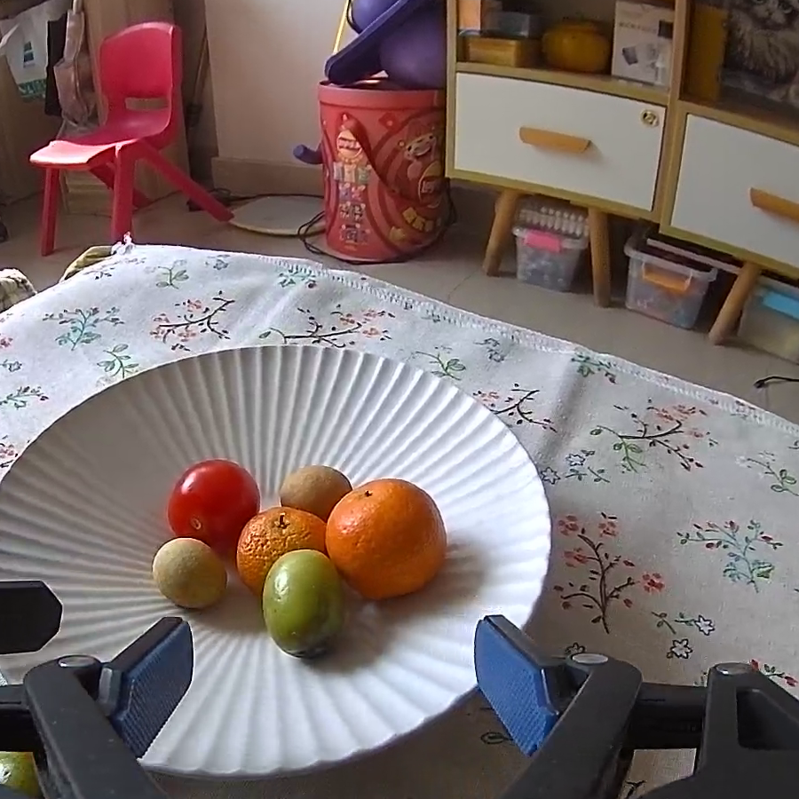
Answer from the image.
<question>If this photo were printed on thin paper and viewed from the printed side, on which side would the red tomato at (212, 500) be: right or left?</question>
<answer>left</answer>
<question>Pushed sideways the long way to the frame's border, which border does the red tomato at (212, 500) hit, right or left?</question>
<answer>right</answer>
